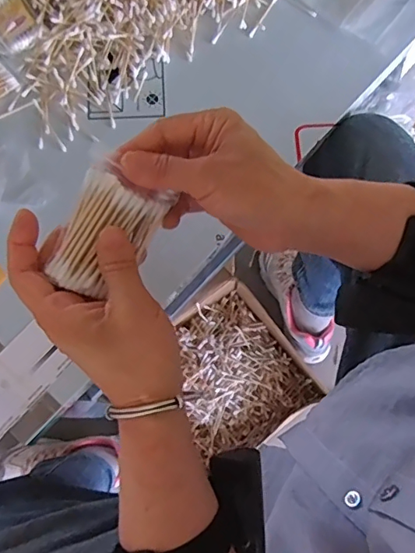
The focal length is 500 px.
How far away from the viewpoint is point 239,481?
32.6cm

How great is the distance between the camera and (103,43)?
0.582m

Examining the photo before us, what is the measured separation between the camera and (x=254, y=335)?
36.92 inches

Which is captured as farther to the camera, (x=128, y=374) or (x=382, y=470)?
(x=382, y=470)

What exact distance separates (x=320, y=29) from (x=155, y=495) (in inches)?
22.50

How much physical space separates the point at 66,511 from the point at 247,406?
1.577ft

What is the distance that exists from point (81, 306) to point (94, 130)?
0.338 metres

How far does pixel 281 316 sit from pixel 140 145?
2.111 ft

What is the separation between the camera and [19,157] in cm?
55.8

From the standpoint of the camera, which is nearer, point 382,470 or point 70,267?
point 70,267

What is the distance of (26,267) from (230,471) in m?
0.184

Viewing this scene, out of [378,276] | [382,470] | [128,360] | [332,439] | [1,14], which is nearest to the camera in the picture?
[128,360]

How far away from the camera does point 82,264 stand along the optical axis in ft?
1.006

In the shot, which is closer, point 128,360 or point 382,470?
point 128,360

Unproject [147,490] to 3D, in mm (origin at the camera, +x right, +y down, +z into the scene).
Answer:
(-34, 121, 282)

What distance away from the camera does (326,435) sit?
1.409ft

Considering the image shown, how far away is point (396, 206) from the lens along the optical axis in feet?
0.998

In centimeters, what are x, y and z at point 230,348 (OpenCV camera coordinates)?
(4.1, 13.3, 91.7)

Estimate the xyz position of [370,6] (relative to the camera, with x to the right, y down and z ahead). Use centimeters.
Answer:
(19.9, -33.1, 61.3)

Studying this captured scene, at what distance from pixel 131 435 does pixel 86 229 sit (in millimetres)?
125

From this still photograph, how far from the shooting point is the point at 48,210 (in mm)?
542

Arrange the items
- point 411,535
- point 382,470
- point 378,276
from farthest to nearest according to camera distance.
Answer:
1. point 382,470
2. point 378,276
3. point 411,535

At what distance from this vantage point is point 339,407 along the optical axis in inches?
17.61
